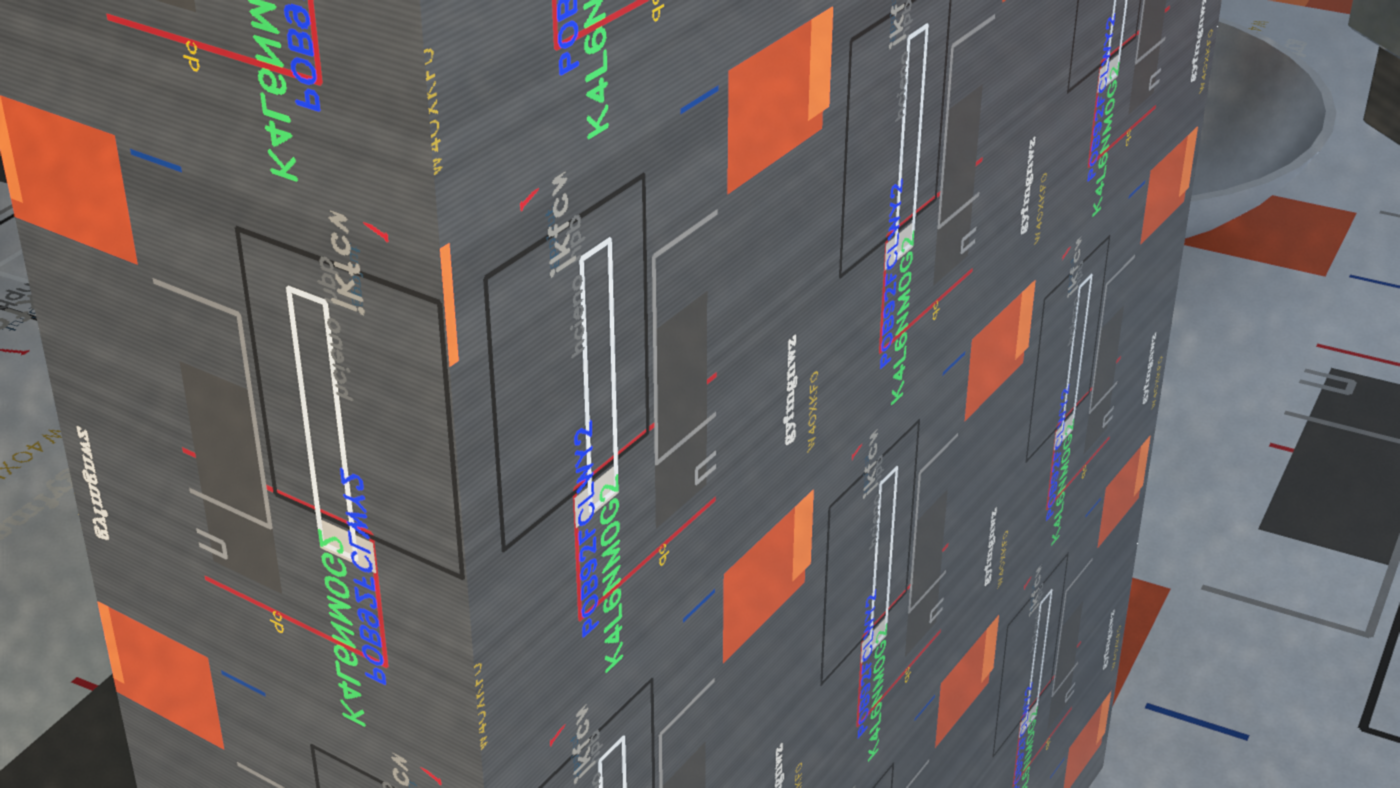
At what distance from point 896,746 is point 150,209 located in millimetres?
151

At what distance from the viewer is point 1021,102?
249 mm

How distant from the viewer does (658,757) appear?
218 mm

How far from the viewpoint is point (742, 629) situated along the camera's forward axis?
8.92 inches

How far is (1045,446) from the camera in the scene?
300 mm

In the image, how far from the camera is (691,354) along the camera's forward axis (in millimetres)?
196

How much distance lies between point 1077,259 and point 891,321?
0.200 feet

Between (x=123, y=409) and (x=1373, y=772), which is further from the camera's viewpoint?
(x=1373, y=772)

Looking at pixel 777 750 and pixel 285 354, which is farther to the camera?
pixel 777 750

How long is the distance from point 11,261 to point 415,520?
440 millimetres

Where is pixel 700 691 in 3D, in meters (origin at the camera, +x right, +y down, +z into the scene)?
(0.000, 0.034, 0.222)

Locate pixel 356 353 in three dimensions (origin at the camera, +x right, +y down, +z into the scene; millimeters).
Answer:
(-30, -3, 168)

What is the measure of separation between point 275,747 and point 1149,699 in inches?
9.93

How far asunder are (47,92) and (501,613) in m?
0.06

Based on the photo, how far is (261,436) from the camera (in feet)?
0.59

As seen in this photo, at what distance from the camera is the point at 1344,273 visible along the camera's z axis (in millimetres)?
569

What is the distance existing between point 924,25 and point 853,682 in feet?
0.30

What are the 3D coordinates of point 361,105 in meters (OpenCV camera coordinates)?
(-0.027, -0.023, 0.153)

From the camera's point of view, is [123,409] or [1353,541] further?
[1353,541]

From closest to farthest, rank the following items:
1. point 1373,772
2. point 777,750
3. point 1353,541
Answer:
1. point 777,750
2. point 1373,772
3. point 1353,541

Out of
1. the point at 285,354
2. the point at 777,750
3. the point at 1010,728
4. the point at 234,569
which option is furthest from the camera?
the point at 1010,728

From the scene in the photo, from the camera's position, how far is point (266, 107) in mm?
159

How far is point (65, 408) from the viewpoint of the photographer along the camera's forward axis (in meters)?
0.20
